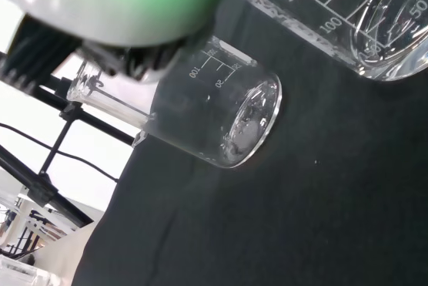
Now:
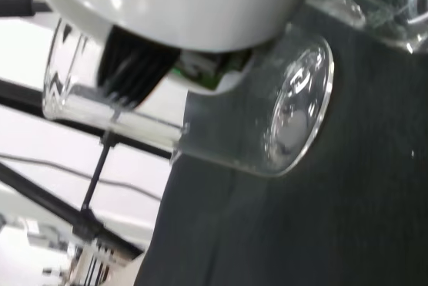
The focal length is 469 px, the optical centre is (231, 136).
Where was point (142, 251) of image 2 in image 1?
[93, 220]
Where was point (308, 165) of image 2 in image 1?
[252, 164]
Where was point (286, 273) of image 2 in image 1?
[226, 236]
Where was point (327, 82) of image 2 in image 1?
[275, 106]
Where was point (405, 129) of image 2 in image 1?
[315, 151]
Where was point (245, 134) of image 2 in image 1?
[210, 134]
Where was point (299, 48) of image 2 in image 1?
[258, 79]
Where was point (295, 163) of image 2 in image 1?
[243, 161]
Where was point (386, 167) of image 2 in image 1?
[300, 173]
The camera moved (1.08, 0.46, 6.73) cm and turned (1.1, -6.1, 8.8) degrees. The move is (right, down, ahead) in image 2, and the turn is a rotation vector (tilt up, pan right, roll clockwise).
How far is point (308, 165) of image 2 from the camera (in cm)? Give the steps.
Same point in image 1: (252, 164)
Lens distortion: small
Without the rotation = (252, 164) rotated by (-1.1, 6.1, -8.8) degrees = (307, 166)
Parallax in x = 307 − 308 = -1 px, too small to triangulate
Estimated depth ≈ 17.4 cm
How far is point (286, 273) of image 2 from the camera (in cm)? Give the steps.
Same point in image 1: (226, 236)
Lens distortion: small
Without the rotation = (226, 236) rotated by (-1.1, 6.1, -8.8) degrees = (292, 242)
Parallax in y = 242 − 273 = -31 px
Pixels from centre = 242 − 136 = 106 px
Depth = (focal length × move down − pixels from centre × move ahead) / parallax = (469 × 0.46 − 106 × 6.73) / (-31) = (215.74 − 713.38) / (-31) = -497.64 / (-31) = 16.1 cm
